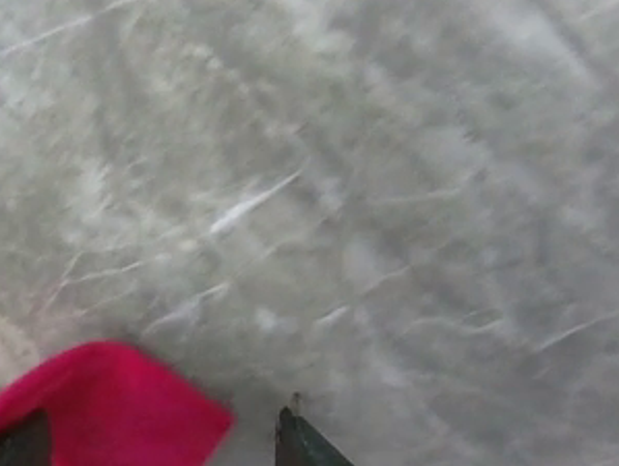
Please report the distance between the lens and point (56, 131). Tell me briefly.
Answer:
Point (56, 131) sits 13.2 cm from the camera.
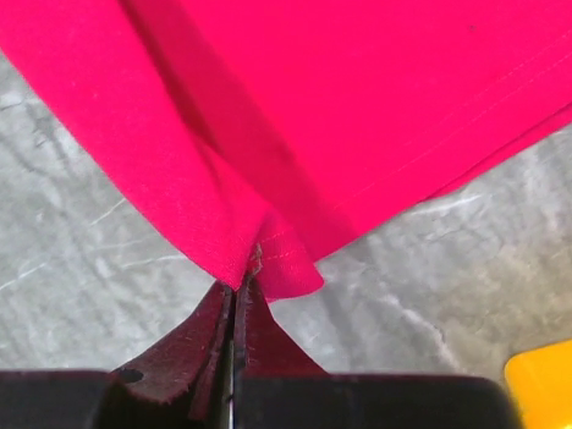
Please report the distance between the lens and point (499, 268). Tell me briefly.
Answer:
Point (499, 268) sits 19.9 cm from the camera.
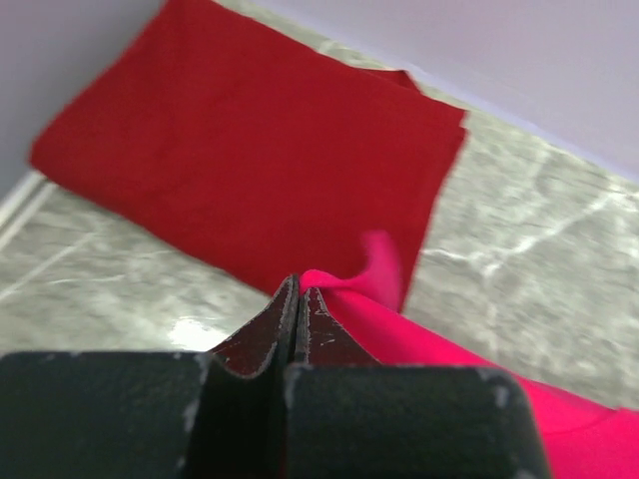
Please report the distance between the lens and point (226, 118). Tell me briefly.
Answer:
Point (226, 118) sits 29.1 cm from the camera.
